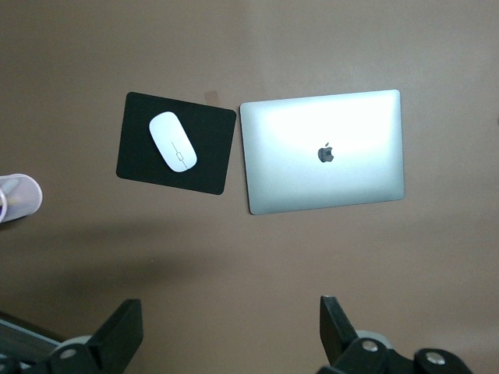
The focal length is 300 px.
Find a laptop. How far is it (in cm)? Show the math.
Position in the image: (320, 151)
Endpoints: (245, 159), (401, 144)
Span in the image = √((401 - 245)² + (159 - 144)²) = 157 px
Physical span ≈ 30.3 cm
Depth = focal length · physical span / span in the image = 300 · 30.3 / 157 = 57.9 cm
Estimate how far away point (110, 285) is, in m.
0.596
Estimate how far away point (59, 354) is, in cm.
10.3
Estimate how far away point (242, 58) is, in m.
0.556
